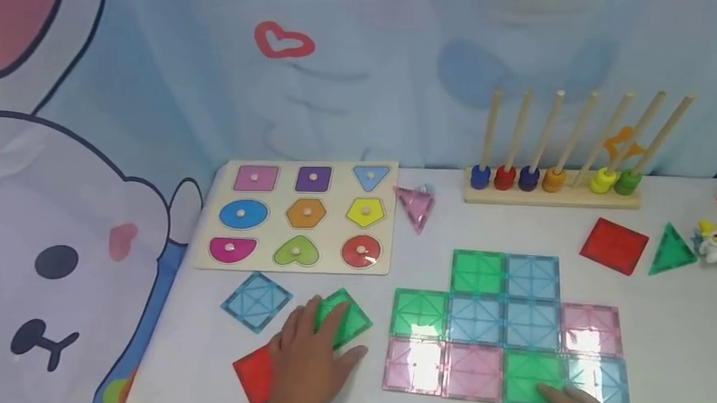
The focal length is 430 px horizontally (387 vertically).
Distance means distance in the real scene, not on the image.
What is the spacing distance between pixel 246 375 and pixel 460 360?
11.07 inches

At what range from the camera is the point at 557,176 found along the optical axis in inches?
24.25

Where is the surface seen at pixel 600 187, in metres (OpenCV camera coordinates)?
(0.362, -0.024, 0.611)

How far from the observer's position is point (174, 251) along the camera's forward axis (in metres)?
0.661

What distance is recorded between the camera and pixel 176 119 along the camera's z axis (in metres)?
0.639

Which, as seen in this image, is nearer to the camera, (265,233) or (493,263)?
(493,263)

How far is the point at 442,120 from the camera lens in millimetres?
616

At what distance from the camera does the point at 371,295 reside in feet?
1.999

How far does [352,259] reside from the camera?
643mm

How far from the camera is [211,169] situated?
76.2 centimetres

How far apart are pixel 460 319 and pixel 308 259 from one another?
0.245 m

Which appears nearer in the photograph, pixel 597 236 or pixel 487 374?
pixel 487 374

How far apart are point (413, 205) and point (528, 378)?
31.8cm

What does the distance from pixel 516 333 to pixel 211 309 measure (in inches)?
16.88

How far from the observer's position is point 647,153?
55.3cm

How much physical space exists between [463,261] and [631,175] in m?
0.281

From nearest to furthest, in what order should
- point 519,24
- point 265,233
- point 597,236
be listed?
point 519,24
point 597,236
point 265,233

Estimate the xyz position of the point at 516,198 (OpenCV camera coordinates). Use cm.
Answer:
(24.5, -0.6, 65.0)

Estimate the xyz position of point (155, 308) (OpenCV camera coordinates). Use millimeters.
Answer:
(-283, 168, 633)

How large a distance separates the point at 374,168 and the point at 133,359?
45.7cm

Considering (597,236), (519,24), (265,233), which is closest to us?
(519,24)

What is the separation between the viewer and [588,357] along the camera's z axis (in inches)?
19.71

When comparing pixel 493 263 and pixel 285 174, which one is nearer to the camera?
pixel 493 263
